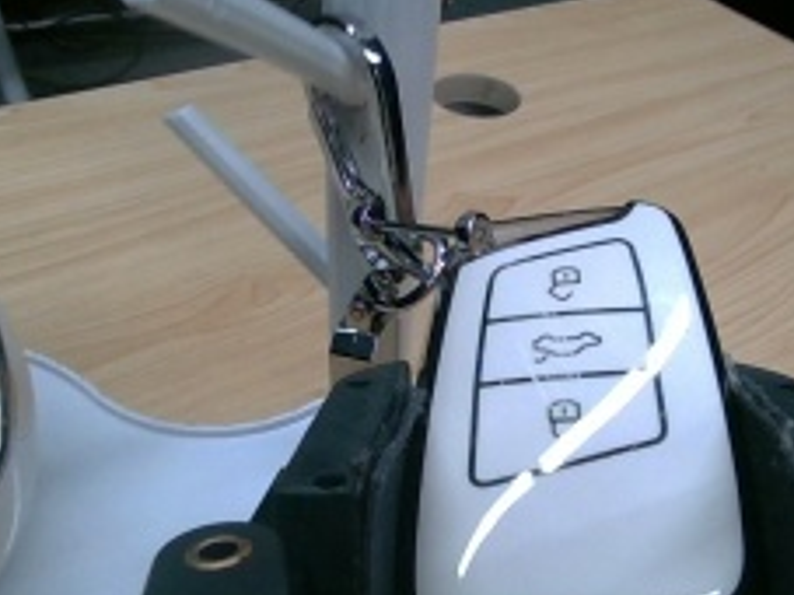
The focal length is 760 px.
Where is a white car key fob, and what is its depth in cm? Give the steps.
Pixel: (575, 547)
Endpoints: (421, 463), (727, 430)
Size in the image = √((727 - 421)² + (463 - 430)²) = 308 px
Actual size ≈ 3.7 cm
Distance = focal length · actual size / size in the image = 760 · 3.7 / 308 = 9.1 cm
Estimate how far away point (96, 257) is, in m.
0.29
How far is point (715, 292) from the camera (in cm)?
31.9
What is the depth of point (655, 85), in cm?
44.4
